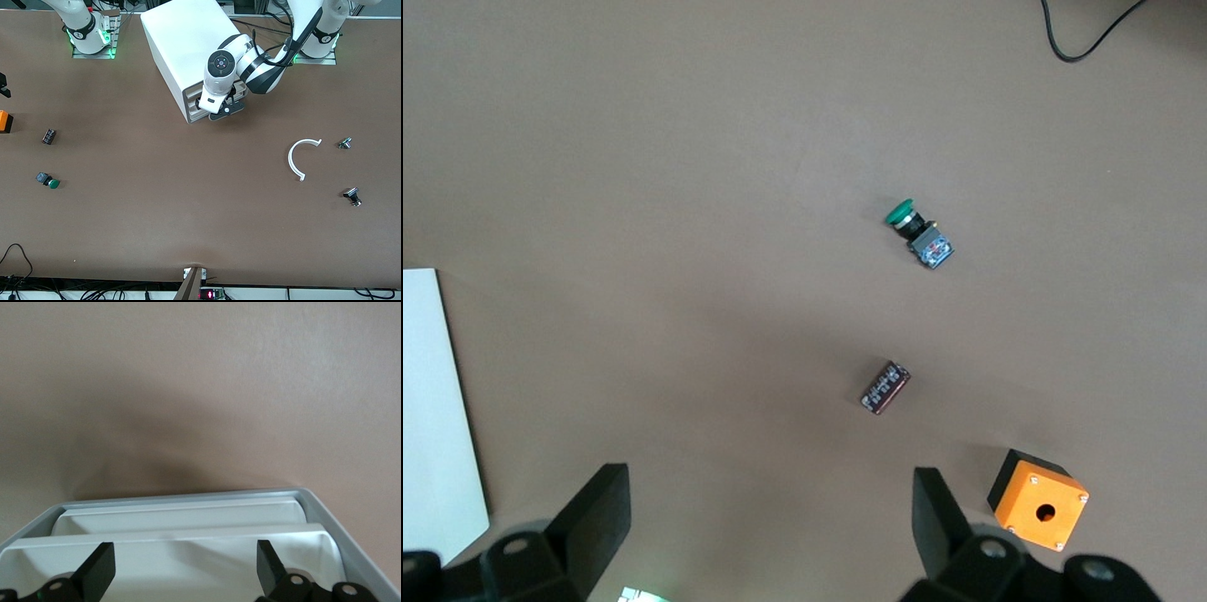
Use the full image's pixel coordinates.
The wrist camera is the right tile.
Q: quick check: the green button @ (919, 231) left or right of the tool tip
A: right
Q: How should I move, left or right, to get my gripper in line with the block @ (887, 387)?
A: right
Q: Up or down, and how much, to bring the fingers in line with the green button @ (919, 231) in the wrist camera picture?
A: 95 mm up
Q: What advance is still needed to bring the fingertips level with the block @ (887, 387)?
A: 395 mm
